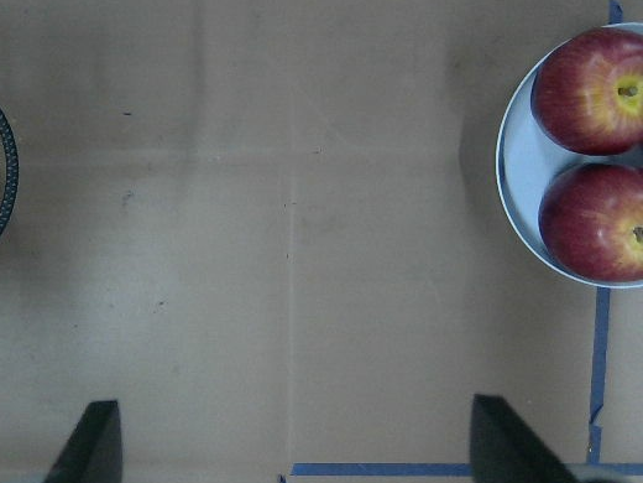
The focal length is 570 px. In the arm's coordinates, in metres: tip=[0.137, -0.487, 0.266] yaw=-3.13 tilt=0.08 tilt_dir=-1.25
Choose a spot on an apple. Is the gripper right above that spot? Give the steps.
Apple: pixel (586, 99)
Spot straight below the gripper: (276, 275)
Offset right in the picture ≈ 0.185 m
Offset up in the picture ≈ 0.115 m
Picture right, in the arm's axes = (cos(yaw), sin(yaw)) = (cos(-3.13), sin(-3.13)) = (-1.000, -0.012)
Picture up, in the arm's axes = (-sin(yaw), cos(yaw)) = (0.012, -1.000)
Move = offset right × picture right + offset up × picture up = 0.185 × (-1.000, -0.012) + 0.115 × (0.012, -1.000) = (-0.184, -0.117) m
Goal = tip + move = (0.137, -0.487) + (-0.184, -0.117) = (-0.047, -0.604) m
Distance to move = √((-0.184)² + (-0.117)²) = 0.218 m
Lined up (within 0.02 m)? 0.218 ≥ 0.02, so no
